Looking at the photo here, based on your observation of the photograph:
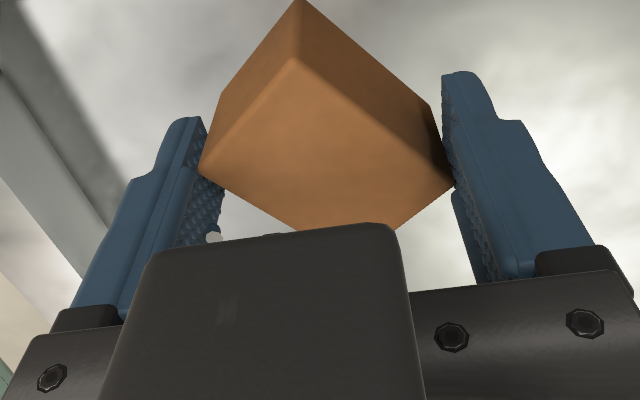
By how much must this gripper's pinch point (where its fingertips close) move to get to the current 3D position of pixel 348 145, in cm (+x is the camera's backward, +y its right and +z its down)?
(2.9, 0.6, 0.8)

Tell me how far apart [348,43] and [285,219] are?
0.187ft

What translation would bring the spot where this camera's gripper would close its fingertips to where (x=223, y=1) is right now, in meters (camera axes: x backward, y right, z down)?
(-0.047, -0.042, -0.062)

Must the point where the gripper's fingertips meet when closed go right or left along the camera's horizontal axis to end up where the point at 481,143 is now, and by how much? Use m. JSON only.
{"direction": "right", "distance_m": 0.037}

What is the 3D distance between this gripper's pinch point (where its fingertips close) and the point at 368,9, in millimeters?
79

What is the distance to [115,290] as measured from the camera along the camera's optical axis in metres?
0.10

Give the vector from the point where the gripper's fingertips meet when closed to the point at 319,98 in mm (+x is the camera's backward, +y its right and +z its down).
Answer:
(38, -2, -3)

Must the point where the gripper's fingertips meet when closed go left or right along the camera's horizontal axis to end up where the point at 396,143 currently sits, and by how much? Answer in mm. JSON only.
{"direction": "right", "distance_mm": 19}

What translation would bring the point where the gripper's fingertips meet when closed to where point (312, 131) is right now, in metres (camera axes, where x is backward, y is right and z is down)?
(0.032, -0.004, 0.004)

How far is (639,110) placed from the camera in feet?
0.78

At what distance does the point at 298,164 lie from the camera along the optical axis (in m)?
0.13

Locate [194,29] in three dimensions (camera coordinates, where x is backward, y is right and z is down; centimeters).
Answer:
(-21.2, -5.5, -7.5)

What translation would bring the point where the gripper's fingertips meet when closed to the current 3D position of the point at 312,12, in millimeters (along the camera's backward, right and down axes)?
(15, -4, -33)

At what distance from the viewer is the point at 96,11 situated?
20.6cm

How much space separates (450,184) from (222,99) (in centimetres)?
7.7

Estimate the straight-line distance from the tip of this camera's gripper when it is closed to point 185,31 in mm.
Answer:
98

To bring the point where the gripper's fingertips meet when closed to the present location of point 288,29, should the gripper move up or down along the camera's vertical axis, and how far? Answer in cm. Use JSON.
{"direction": "up", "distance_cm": 2.4}

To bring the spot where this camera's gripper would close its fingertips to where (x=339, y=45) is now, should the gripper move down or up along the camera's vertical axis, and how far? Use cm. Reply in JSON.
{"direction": "up", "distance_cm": 2.3}

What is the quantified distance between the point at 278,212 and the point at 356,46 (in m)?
0.06

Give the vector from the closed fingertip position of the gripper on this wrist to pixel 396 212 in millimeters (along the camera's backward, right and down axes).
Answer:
(13, 21, 26)
